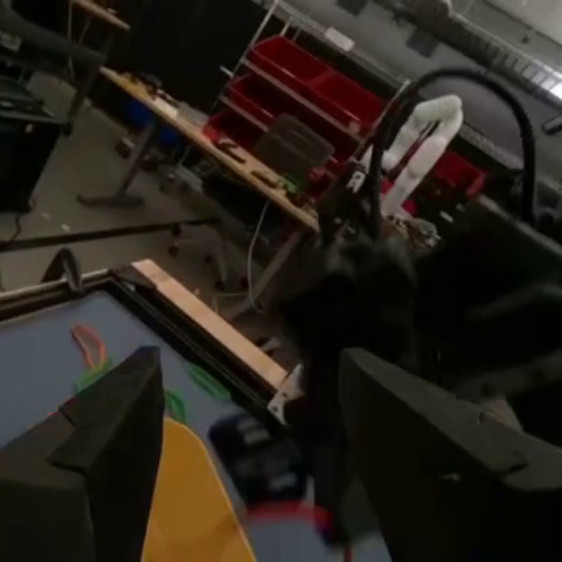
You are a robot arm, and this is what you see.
Side offset from my fingertips to the yellow smooth-walled plastic basket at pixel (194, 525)? A rough figure will do.
=> Left by 2 centimetres
Gripper-frame vertical error to the yellow smooth-walled plastic basket? A rough figure will do.
=> Down by 28 centimetres
How far does the hand need to go straight ahead to be even with the yellow smooth-walled plastic basket? A rough figure will do.
=> About 23 centimetres
